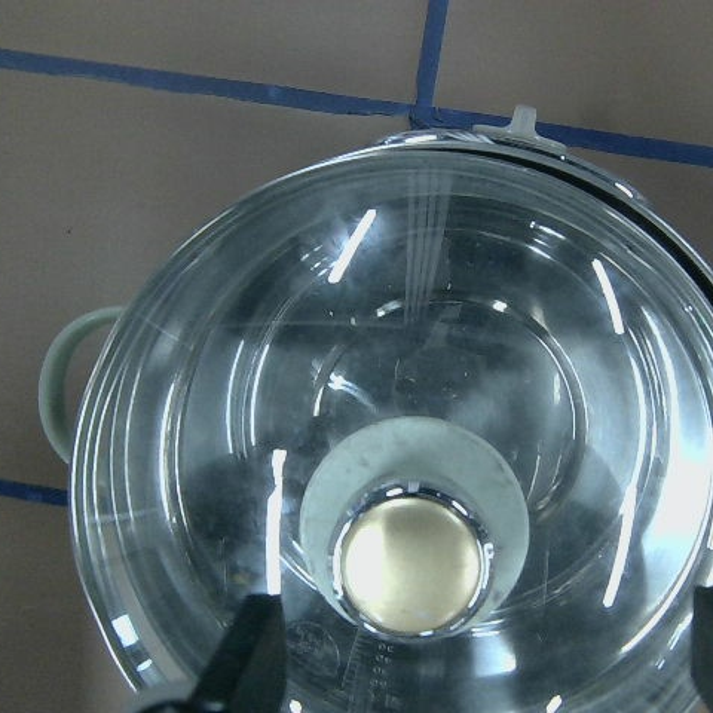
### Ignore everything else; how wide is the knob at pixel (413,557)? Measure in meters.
The width of the knob at pixel (413,557) is 0.039 meters.

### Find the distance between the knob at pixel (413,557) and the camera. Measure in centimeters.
The estimated depth of the knob at pixel (413,557) from the camera is 18.3 centimeters.

